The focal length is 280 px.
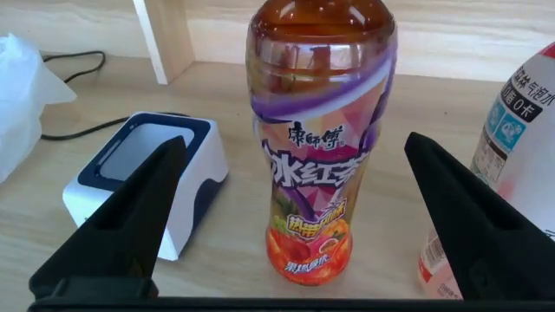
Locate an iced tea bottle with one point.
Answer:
(323, 147)

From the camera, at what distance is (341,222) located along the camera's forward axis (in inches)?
6.61

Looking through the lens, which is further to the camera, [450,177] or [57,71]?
[57,71]

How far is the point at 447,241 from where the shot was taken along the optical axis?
94mm

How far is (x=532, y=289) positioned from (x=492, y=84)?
0.378 meters

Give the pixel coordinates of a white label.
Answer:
(525, 139)

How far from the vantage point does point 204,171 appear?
0.229m

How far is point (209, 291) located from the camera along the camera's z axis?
0.648 ft

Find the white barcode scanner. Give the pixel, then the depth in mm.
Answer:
(198, 166), 221 mm

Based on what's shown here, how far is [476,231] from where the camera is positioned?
3.15 inches

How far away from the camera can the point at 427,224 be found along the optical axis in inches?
8.47

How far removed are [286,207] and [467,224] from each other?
3.56 inches

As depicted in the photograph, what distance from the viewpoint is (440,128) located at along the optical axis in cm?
29.9

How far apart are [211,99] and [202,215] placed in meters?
0.180

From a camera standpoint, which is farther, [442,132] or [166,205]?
[442,132]

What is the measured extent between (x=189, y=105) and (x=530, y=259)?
0.347m

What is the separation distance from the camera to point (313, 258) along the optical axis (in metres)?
0.180

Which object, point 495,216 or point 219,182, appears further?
point 219,182

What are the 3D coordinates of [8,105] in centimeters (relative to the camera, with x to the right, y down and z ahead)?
(-26.3, -5.0, 27.3)

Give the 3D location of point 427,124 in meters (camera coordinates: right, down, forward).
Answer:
(0.161, -0.035, 0.303)
